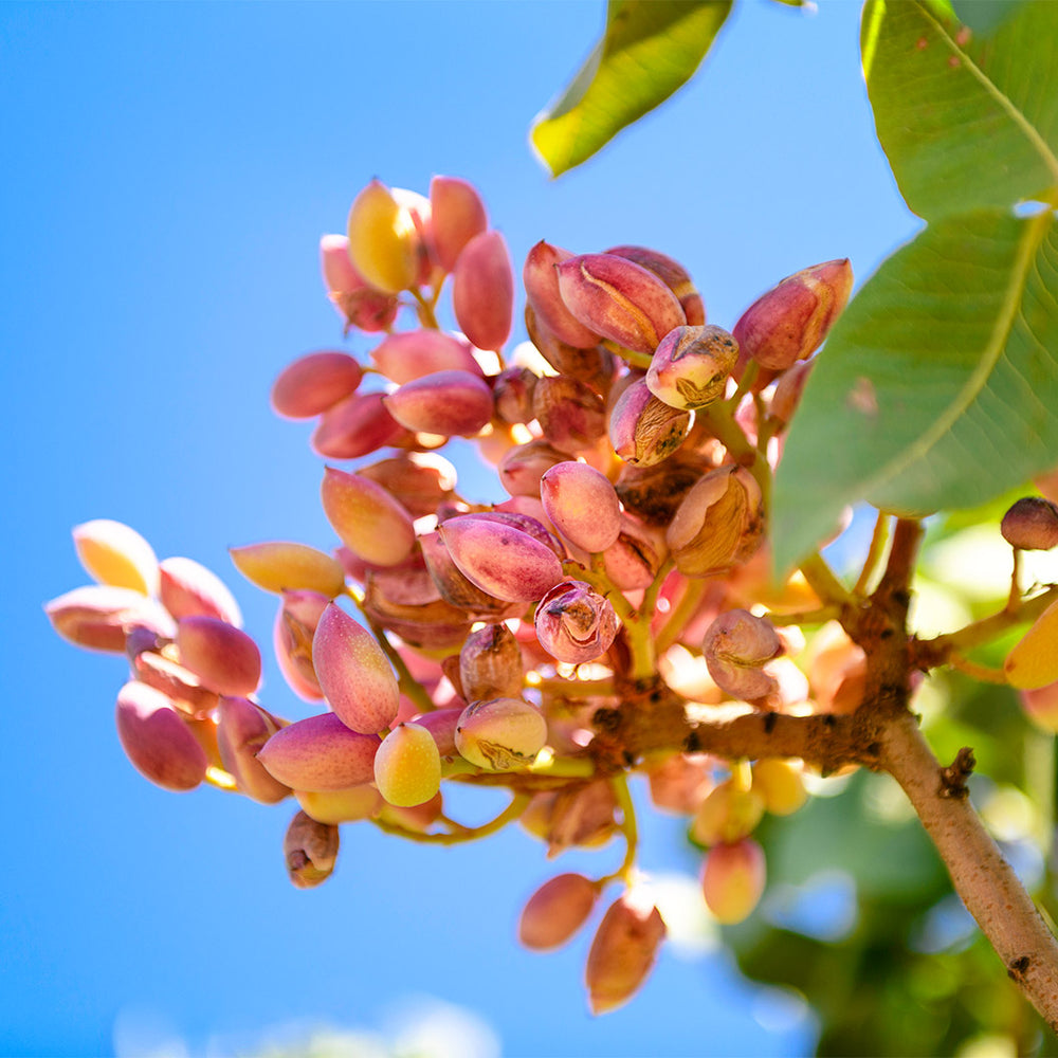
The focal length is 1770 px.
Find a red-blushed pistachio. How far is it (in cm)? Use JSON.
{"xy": [106, 616], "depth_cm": 31.8}
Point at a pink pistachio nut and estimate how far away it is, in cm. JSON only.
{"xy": [500, 558], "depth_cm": 26.3}
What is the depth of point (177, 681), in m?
0.30
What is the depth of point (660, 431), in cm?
26.4
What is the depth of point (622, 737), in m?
0.30
